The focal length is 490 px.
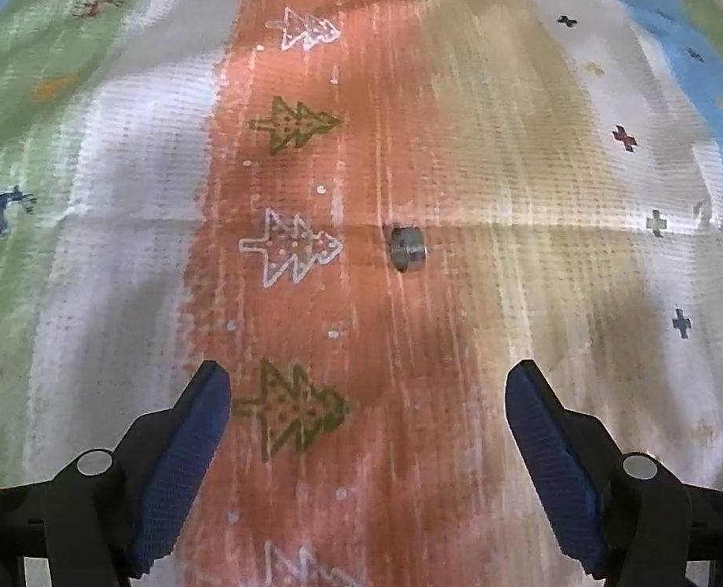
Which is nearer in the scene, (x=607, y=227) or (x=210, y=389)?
(x=210, y=389)

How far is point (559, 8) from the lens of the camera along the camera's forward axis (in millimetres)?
296

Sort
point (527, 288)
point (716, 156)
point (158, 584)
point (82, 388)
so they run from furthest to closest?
point (716, 156), point (527, 288), point (82, 388), point (158, 584)

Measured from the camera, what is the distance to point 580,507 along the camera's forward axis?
0.244 feet

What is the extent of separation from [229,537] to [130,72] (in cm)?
22.9

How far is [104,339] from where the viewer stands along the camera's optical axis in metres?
0.172

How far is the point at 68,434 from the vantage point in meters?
0.155

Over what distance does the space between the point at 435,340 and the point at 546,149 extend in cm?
12.4

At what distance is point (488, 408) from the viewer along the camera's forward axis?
186mm

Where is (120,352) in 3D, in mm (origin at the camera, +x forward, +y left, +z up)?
(172, 93, -25)

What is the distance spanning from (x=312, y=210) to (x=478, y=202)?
77mm

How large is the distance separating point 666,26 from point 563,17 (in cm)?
13.3

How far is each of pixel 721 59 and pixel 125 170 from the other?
1.608ft

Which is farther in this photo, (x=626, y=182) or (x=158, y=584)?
(x=626, y=182)

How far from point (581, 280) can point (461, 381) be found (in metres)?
0.079

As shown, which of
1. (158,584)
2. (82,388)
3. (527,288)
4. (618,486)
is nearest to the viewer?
(618,486)

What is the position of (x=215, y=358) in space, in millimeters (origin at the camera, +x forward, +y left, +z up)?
(178, 55, -25)

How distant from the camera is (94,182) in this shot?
0.196 meters

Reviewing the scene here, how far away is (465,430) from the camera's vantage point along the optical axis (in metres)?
0.181

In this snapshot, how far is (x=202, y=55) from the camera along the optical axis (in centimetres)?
23.1

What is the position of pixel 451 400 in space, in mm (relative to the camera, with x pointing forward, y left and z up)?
(185, -35, -42)

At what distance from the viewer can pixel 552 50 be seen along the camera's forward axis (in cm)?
27.3

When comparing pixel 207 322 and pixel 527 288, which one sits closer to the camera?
pixel 207 322
